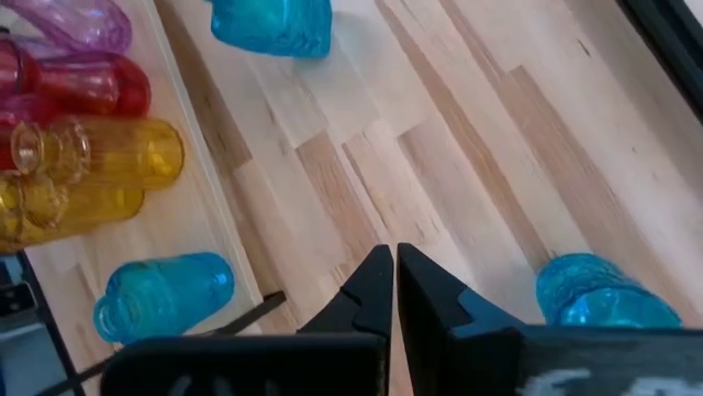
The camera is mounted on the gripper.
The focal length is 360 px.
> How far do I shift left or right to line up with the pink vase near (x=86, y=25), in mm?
left 250 millimetres
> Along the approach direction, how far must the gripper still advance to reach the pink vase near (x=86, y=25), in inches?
9.7 inches
